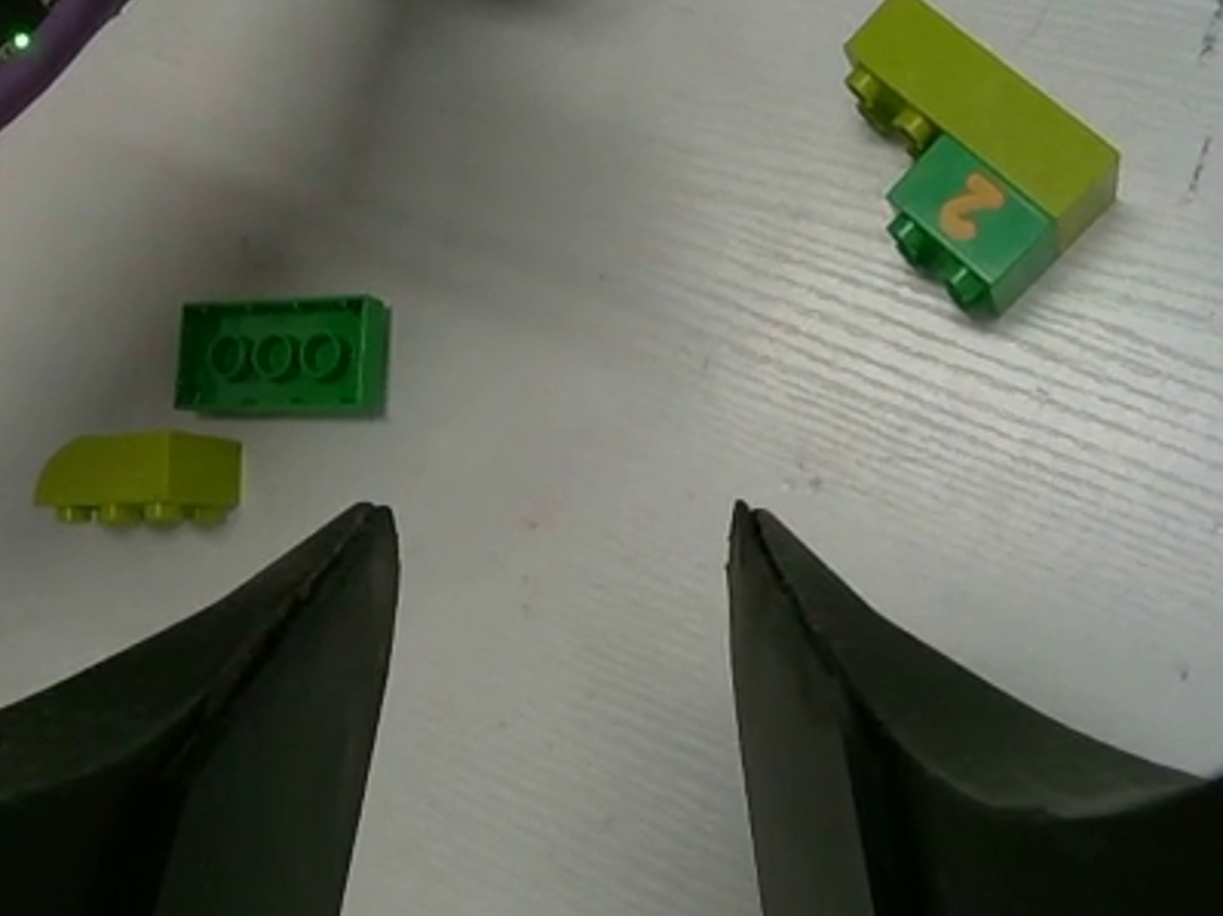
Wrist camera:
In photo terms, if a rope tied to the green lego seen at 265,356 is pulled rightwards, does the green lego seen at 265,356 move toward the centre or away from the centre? Toward the centre.
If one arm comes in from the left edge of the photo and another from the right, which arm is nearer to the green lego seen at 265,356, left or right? Left.
